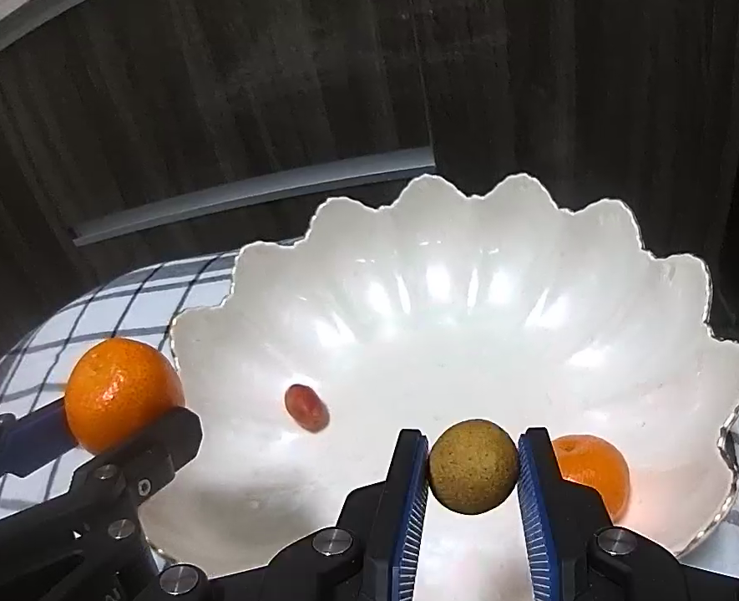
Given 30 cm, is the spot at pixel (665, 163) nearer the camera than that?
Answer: no
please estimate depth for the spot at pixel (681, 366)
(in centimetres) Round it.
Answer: 20 cm
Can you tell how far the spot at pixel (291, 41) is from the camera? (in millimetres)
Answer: 537 mm
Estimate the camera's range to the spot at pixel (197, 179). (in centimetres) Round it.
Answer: 67 cm
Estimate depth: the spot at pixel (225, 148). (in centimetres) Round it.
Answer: 64 cm
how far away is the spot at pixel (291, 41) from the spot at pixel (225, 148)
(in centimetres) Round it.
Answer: 17 cm
